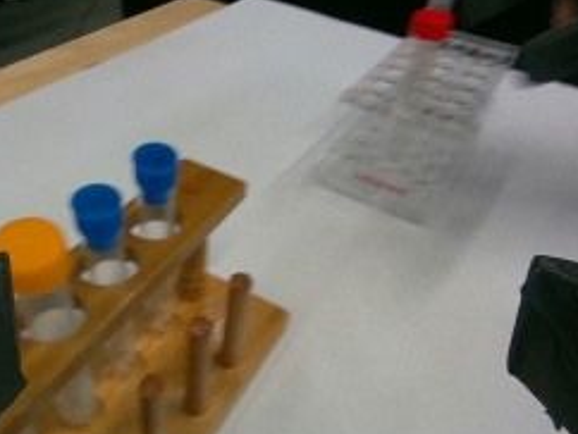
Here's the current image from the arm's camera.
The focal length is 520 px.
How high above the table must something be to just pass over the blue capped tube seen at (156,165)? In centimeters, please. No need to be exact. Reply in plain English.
It reaches 12 centimeters.
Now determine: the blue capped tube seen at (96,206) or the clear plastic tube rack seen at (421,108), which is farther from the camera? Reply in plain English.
The farther one is the clear plastic tube rack.
